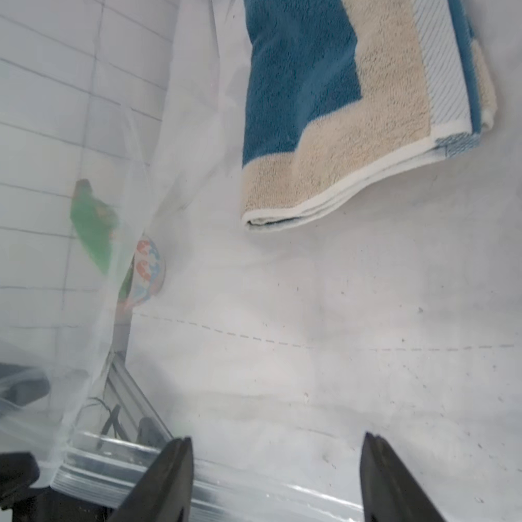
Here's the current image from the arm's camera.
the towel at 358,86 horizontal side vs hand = right
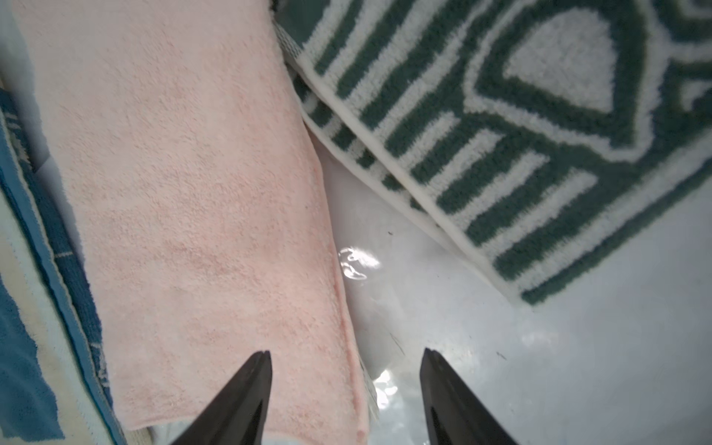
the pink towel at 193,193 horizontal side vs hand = left
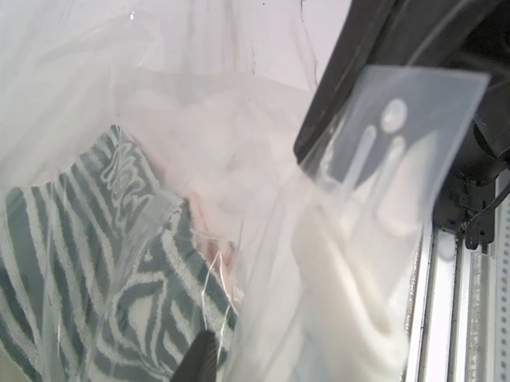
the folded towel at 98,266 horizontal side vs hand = left
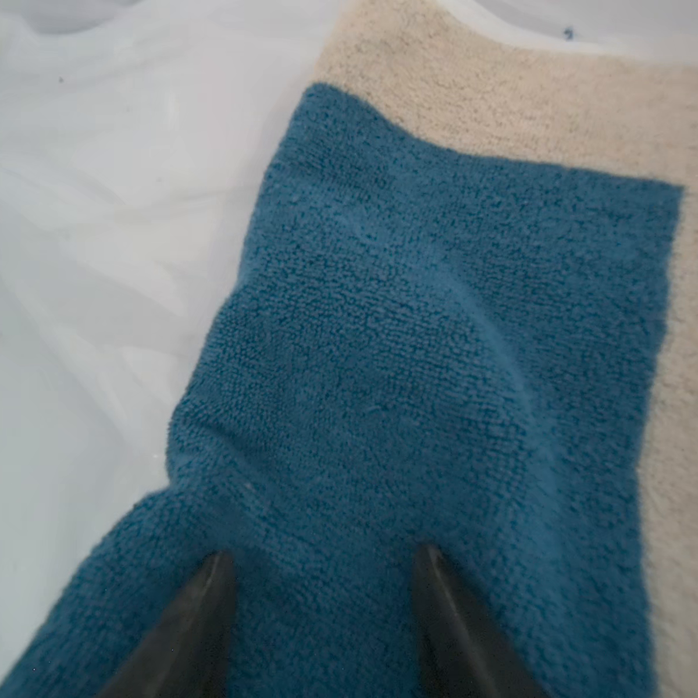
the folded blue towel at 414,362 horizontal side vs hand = right
